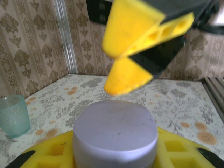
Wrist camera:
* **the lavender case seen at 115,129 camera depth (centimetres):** 5.6
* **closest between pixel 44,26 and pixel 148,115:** pixel 148,115
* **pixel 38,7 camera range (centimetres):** 62.8
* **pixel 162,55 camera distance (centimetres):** 16.3
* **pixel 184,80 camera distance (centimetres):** 67.2
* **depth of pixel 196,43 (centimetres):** 59.2
